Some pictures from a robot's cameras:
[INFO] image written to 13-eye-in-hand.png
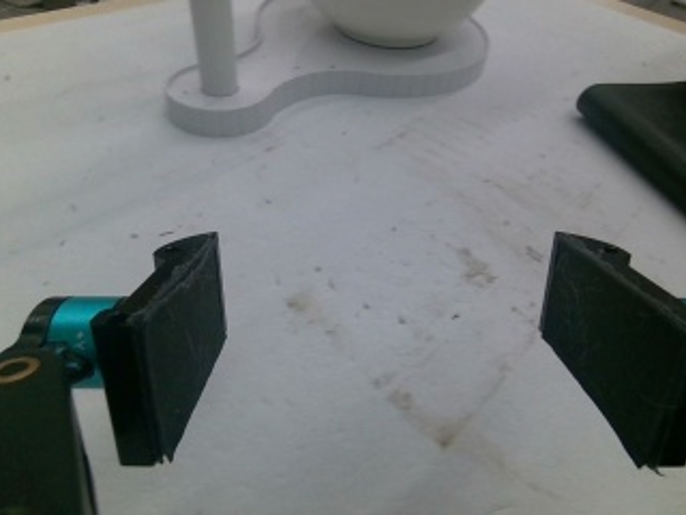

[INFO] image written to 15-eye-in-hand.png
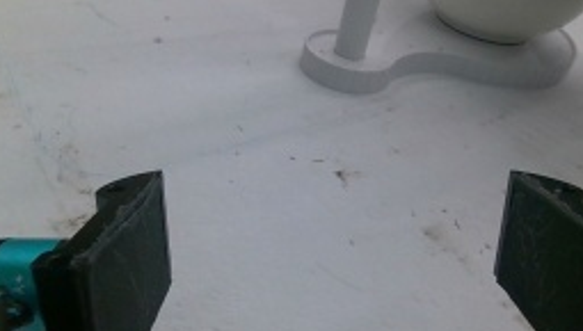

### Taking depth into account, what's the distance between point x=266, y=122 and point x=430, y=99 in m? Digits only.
0.115

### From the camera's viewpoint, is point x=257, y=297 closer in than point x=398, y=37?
Yes

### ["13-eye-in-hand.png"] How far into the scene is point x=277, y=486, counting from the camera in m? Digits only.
0.131

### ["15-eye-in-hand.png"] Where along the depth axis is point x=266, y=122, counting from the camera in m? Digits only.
0.268

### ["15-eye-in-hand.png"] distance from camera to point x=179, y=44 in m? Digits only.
0.318

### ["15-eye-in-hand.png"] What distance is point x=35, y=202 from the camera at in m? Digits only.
0.198

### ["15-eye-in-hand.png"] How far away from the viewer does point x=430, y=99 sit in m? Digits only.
0.318

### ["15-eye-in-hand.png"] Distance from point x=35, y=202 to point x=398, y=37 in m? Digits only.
0.256

